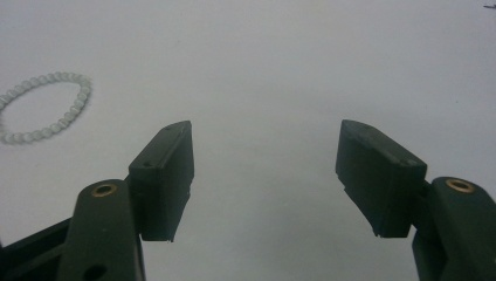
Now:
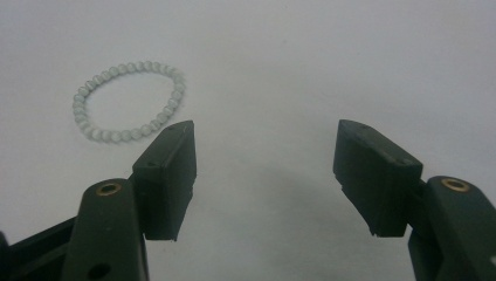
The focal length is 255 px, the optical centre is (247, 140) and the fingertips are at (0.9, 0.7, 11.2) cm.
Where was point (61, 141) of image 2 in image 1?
out of view
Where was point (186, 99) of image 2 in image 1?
[93, 99]
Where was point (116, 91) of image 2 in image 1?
[29, 101]
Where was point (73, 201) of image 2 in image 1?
out of view
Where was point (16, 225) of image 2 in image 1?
out of view
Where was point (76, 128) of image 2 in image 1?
out of view
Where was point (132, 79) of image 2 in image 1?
[45, 89]
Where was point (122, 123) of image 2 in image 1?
[33, 125]
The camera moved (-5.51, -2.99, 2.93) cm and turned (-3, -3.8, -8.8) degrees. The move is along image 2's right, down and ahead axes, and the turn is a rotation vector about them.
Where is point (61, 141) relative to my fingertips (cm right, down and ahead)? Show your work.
Match in image 1: out of view, so can't triangulate
Depth ≈ 14.7 cm
Right of the camera = (x - centre x) · depth / focal length = (61 - 247) · 14.7 / 255 = -10.7 cm
Down from the camera = (y - centre y) · depth / focal length = (141 - 140) · 14.7 / 255 = 0.1 cm
From the fingertips = (right, down, depth) - fingertips = (-10.7, 0.1, 14.7) - (0.9, 0.7, 11.2) = (-11.6, -0.6, 3.5) cm
Would the fingertips close on that exact spot? no
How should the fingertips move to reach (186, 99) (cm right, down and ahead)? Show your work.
Match in image 1: (93, 99)
Lens distortion: small
With the camera's turn undone = (93, 99) rotated by (3, 3.8, 8.8) degrees = (122, 66)
Shift in x = 122 - 186 = -64 px
Pixels from centre = 122 - 247 = -125 px
Depth = (focal length · move right - pixels from centre · move ahead) / shift = (255 · (-5.51) - (-125) · 2.93) / (-64) = (-1405.05 - (-366.25)) / (-64) = -1038.8 / (-64) = 16.2 cm
Right of the camera = (x - centre x) · depth / focal length = (186 - 247) · 16.2 / 255 = -3.9 cm
Down from the camera = (y - centre y) · depth / focal length = (99 - 140) · 16.2 / 255 = -2.6 cm
From the fingertips = (right, down, depth) - fingertips = (-3.9, -2.6, 16.2) - (0.9, 0.7, 11.2) = (-4.8, -3.3, 5.0) cm
Would the fingertips close on that exact spot? no
